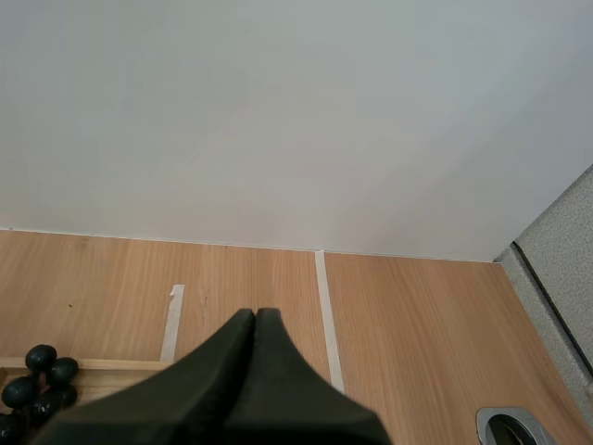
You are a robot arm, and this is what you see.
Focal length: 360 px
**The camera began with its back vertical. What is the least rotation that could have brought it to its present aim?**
About 47 degrees.

